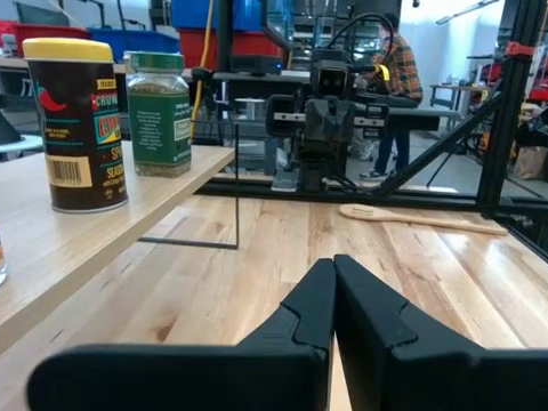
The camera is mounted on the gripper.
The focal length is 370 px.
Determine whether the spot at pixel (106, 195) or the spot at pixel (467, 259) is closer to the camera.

The spot at pixel (106, 195)

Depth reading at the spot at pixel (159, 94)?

0.341m

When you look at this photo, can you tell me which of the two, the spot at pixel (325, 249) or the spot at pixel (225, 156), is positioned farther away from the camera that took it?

The spot at pixel (325, 249)

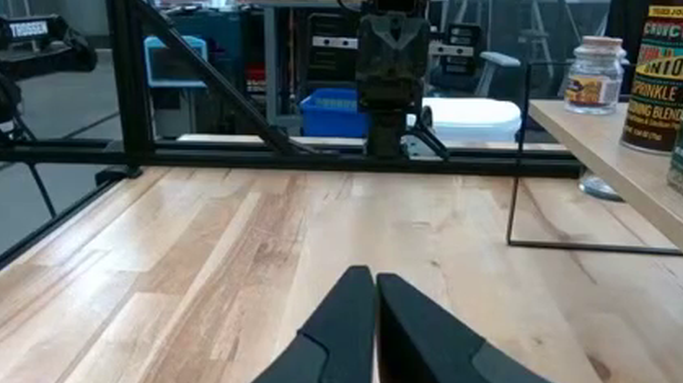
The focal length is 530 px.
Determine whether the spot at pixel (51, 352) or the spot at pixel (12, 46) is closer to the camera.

The spot at pixel (51, 352)

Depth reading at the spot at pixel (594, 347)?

0.385m

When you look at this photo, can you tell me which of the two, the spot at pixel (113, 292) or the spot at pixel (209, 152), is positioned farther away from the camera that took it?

The spot at pixel (209, 152)

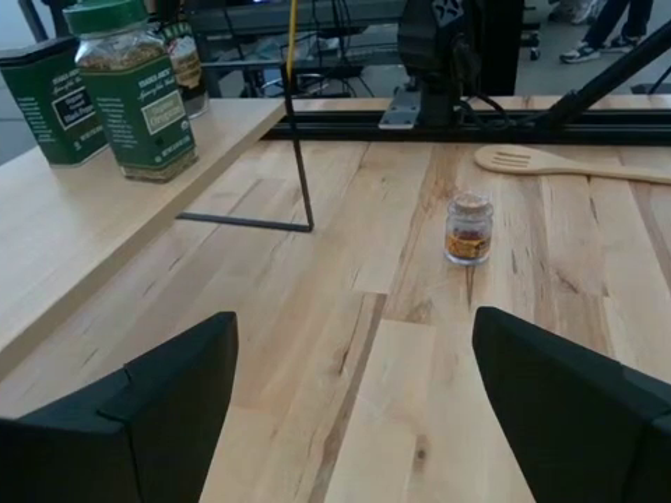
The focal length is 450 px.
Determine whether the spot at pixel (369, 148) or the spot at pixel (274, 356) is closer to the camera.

The spot at pixel (274, 356)

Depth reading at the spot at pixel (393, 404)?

0.315m

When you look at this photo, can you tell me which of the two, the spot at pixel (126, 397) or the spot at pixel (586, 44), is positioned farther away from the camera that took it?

The spot at pixel (586, 44)

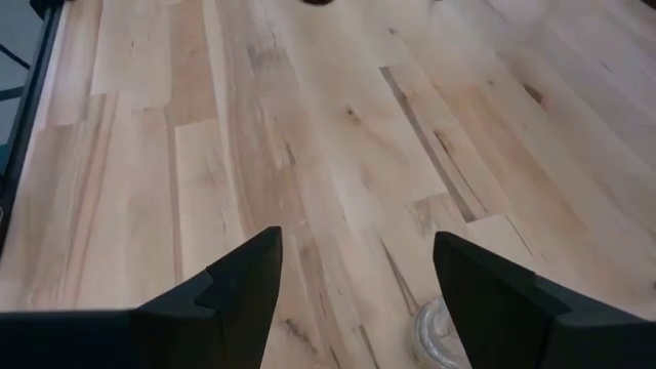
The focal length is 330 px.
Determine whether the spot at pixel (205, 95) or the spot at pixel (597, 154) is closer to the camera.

The spot at pixel (597, 154)

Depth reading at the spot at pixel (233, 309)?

0.064m

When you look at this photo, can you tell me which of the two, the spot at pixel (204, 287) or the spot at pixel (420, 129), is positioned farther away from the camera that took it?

The spot at pixel (420, 129)

